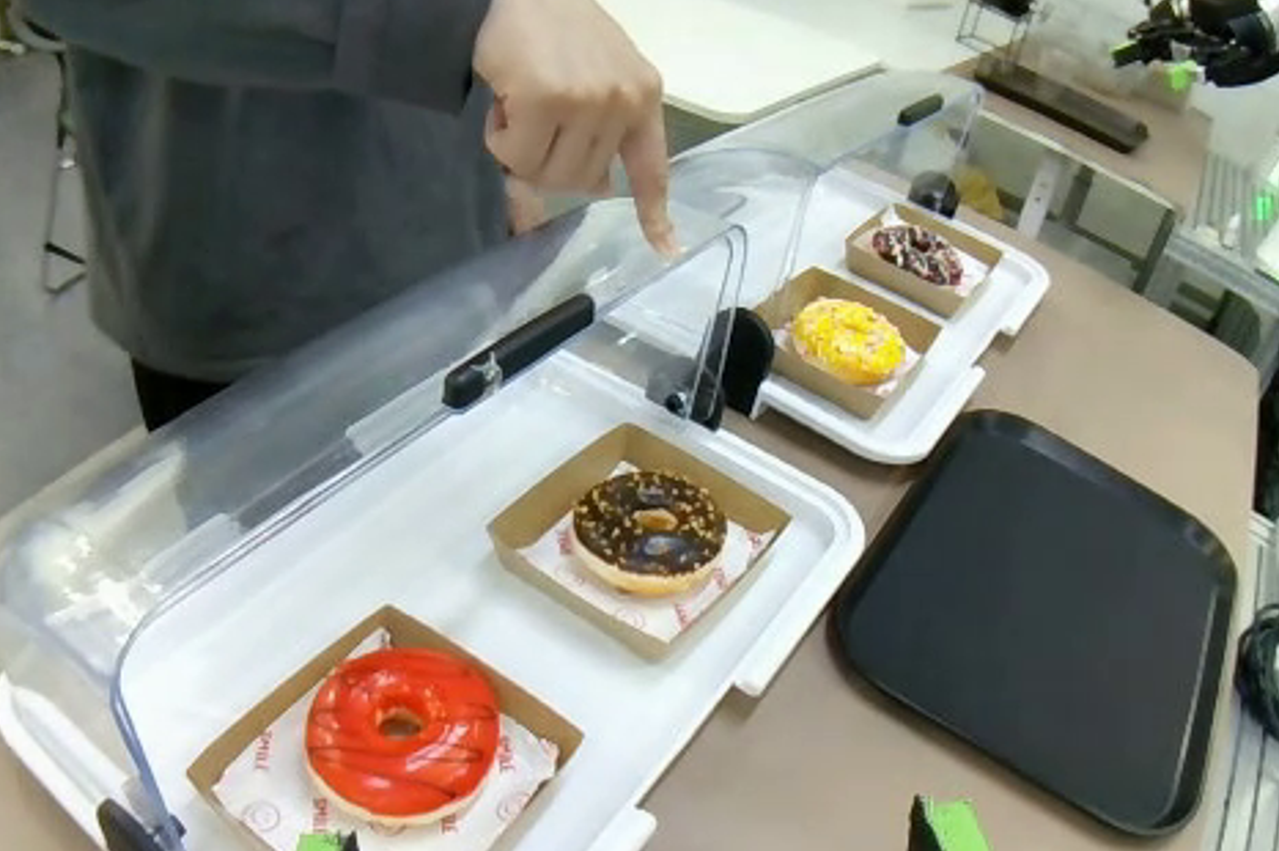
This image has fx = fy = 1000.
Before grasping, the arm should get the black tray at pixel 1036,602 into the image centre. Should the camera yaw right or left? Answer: Right.
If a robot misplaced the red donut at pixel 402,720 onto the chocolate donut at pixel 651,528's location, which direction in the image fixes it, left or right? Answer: Left.
